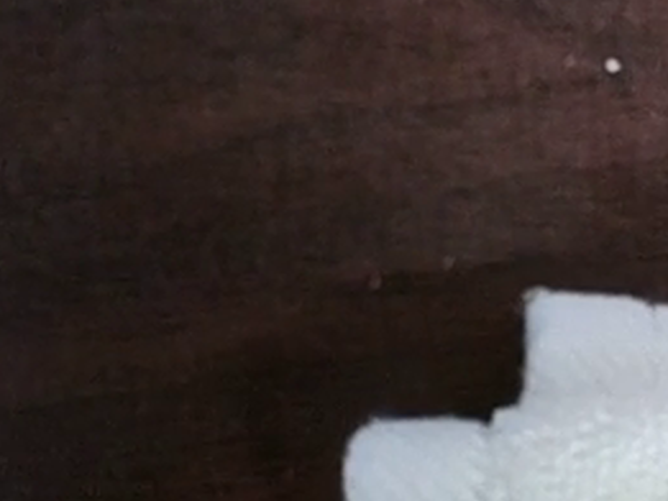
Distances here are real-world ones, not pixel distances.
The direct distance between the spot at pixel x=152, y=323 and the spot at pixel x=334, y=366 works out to 2.0 centimetres.
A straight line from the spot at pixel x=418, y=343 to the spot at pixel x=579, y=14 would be 4.2 centimetres long.
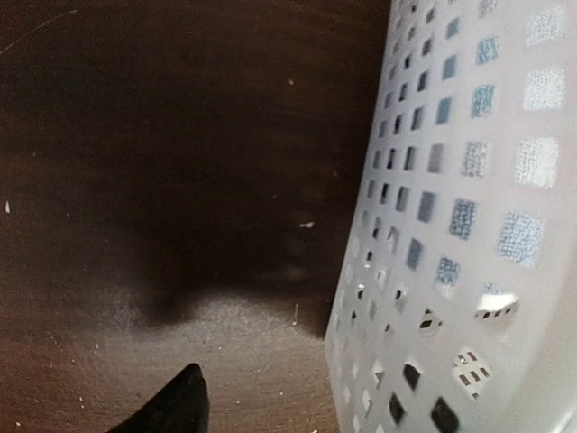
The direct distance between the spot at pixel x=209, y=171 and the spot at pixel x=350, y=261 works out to 6.6 centimetres.
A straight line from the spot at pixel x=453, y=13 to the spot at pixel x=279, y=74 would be 6.4 centimetres long.
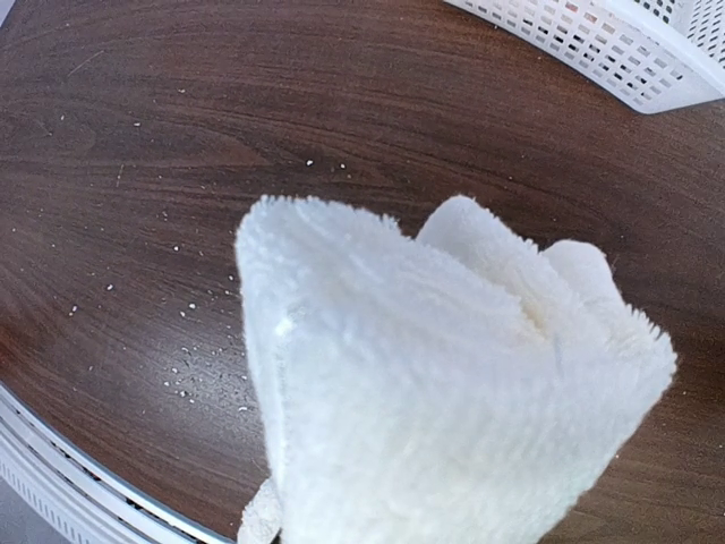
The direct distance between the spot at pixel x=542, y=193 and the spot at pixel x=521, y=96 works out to 6.6 centimetres.
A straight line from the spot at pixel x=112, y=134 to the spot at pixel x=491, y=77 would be 29.9 centimetres long.
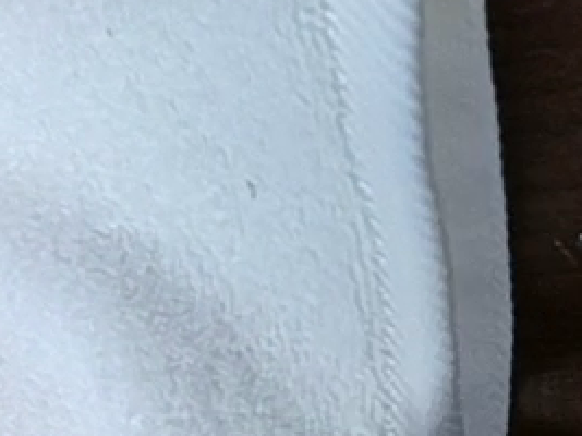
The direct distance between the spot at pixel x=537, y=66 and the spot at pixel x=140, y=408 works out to 8.4 centimetres.
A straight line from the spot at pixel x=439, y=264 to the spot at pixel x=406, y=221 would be 0.7 centimetres long.
